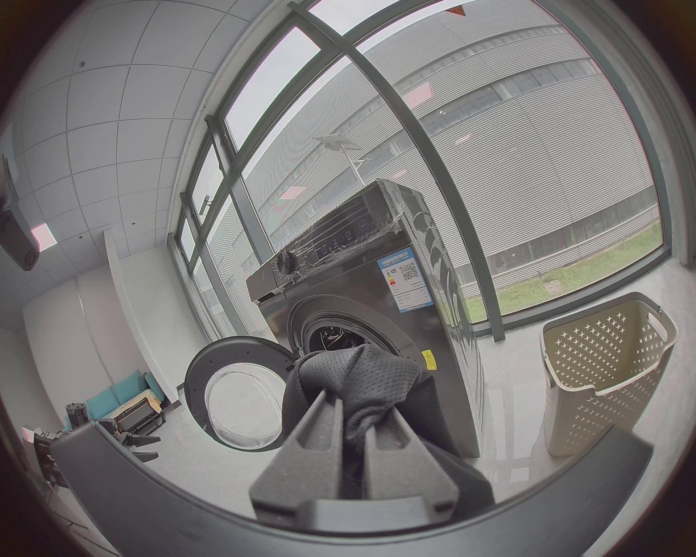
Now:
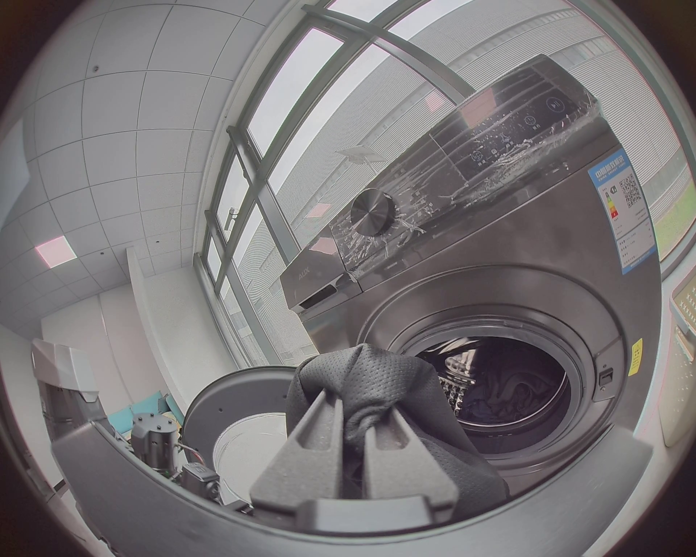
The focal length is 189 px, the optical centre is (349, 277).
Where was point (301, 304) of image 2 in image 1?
[258, 299]
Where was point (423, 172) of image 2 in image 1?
[305, 249]
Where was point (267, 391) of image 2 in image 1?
[237, 349]
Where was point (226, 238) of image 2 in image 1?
[201, 222]
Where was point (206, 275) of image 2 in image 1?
[180, 254]
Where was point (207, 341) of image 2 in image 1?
[181, 319]
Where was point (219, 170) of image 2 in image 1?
[195, 155]
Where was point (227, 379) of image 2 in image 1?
[215, 343]
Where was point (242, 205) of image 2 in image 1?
[217, 194]
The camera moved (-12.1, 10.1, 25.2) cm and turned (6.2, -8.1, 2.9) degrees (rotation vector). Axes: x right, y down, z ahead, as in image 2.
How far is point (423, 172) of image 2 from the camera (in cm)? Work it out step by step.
Same point in image 1: (305, 249)
Lens distortion: too large to triangulate
Depth ≈ 18.0 cm
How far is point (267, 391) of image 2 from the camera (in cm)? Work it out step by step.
Same point in image 1: (237, 349)
Lens distortion: too large to triangulate
Depth ≈ 28.4 cm
